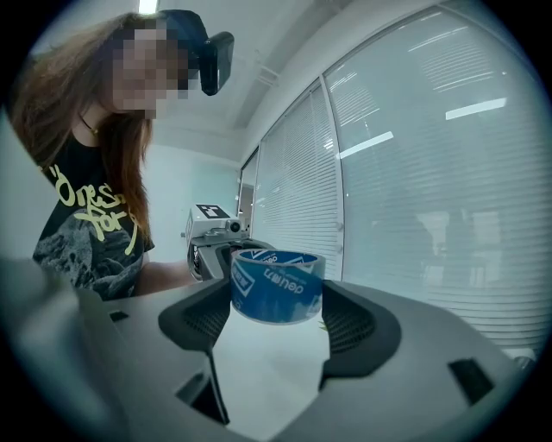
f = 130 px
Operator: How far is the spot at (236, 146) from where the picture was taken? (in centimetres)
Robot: 236.0 centimetres
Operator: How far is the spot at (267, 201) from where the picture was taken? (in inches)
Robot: 47.3 inches
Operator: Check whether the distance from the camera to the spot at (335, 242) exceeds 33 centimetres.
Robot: yep
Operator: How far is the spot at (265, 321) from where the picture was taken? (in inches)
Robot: 3.0 inches
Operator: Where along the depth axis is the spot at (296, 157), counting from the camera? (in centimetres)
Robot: 89.5 centimetres
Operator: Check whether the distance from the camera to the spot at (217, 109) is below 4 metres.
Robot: yep
